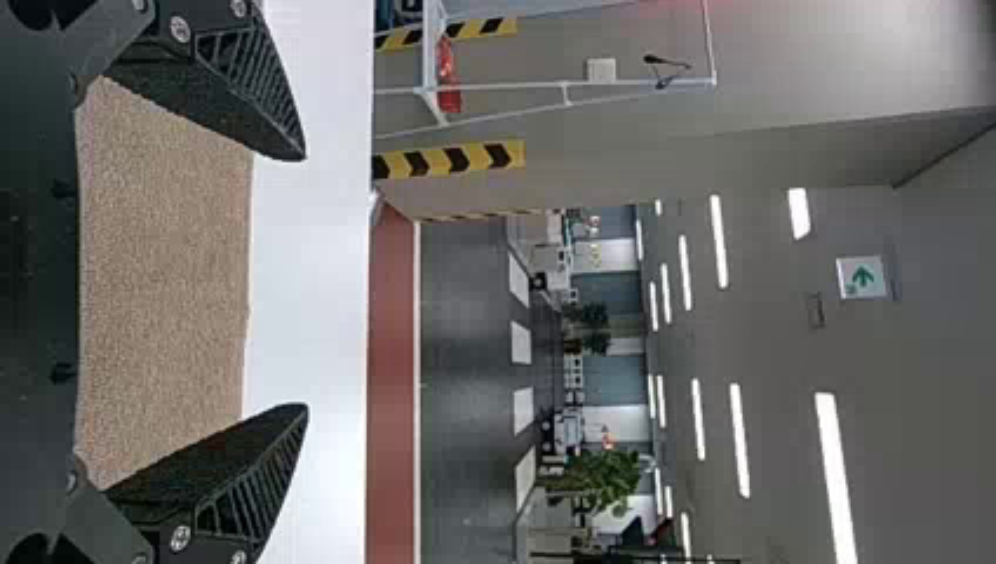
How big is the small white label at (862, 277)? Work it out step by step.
True size ~ 22.7 cm
Endpoints: (840, 279), (884, 276)
Size in pixels = sqrt((884 - 840)**2 + (279 - 276)**2) = 44 px
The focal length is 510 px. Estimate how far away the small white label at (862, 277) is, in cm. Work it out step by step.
Depth = focal length * true size / size in pixels = 510 * 22.7 / 44 = 263.1 cm
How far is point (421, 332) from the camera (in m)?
3.338
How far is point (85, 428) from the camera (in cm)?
25.1
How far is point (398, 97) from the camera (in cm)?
236.1
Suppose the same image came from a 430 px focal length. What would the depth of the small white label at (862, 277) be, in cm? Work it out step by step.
Depth = focal length * true size / size in pixels = 430 * 22.7 / 44 = 221.8 cm
